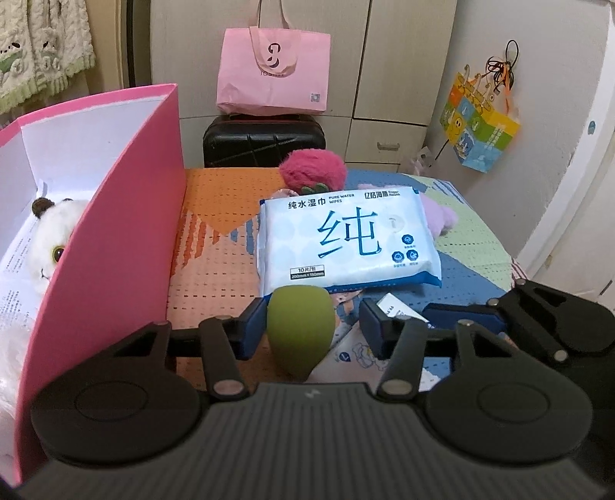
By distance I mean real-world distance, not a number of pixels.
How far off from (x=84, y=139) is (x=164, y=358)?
0.870 ft

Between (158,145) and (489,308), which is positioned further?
(158,145)

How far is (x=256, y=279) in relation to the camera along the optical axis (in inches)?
8.02

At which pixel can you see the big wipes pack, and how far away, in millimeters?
(346,242), 188 millimeters

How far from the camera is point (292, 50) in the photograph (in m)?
0.695

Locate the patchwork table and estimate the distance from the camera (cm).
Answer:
[215, 265], 20.8 cm

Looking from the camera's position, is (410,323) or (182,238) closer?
(410,323)

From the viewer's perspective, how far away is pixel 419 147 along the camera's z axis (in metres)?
1.114

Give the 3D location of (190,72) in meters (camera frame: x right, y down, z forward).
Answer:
(-0.381, -0.520, 0.745)

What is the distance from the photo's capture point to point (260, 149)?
0.756 m

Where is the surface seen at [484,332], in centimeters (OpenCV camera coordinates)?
(6.1, 3.4, 8.4)

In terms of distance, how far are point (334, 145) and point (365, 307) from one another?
98.3 cm

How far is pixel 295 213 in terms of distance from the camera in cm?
20.6

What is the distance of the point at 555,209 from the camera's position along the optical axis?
1.733ft

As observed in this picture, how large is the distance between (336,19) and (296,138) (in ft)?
1.435

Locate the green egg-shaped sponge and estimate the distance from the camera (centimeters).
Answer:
(299, 327), 14.0 centimeters

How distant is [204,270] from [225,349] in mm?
133

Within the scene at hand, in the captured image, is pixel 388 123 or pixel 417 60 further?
pixel 388 123

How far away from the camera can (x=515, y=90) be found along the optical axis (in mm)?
578

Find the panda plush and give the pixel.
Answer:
(45, 239)

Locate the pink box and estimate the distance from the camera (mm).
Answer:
(115, 254), 98 mm

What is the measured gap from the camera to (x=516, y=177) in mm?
634
